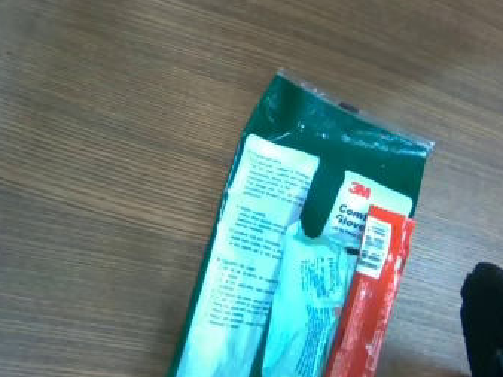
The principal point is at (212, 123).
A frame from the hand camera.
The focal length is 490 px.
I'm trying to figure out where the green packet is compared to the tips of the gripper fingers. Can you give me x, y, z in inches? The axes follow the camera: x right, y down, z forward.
2.9, -0.4, 8.7
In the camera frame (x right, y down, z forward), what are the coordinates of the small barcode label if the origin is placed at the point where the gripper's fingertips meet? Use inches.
4.3, 1.7, 8.8
